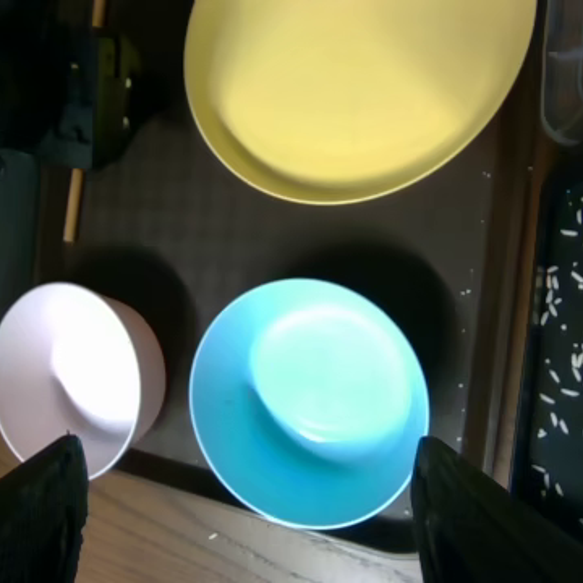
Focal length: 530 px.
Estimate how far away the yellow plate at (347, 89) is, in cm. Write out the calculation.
True span ≈ 16.9 cm
Opposite edges: (190, 102), (501, 102)
Span in pixels = 501 - 190 = 311 px
Distance = focal length * true span / span in pixels = 530 * 16.9 / 311 = 28.8 cm
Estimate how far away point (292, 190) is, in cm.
29.2
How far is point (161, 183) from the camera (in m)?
0.34
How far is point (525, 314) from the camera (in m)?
0.25
